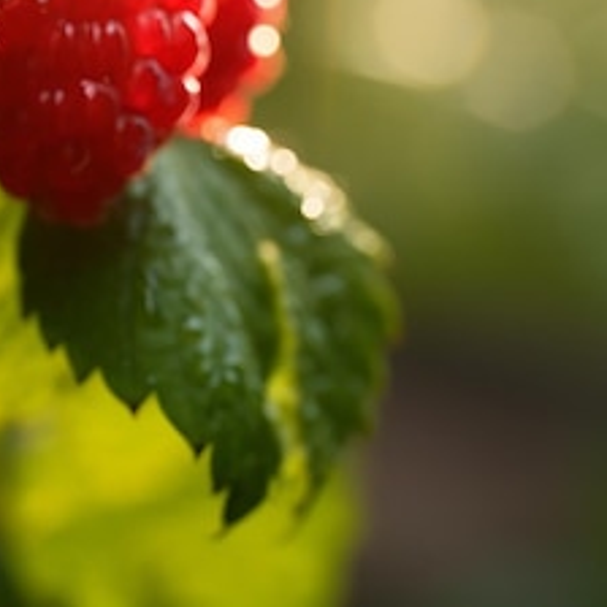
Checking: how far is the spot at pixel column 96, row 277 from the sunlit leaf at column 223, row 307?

0.3 inches

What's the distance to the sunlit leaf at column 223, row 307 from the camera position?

8.1 inches

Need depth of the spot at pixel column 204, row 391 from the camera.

7.9 inches

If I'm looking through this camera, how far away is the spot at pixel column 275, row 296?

8.2 inches

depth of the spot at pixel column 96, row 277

8.0 inches

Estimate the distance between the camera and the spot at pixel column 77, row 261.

8.1 inches

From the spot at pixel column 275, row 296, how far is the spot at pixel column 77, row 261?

0.6 inches

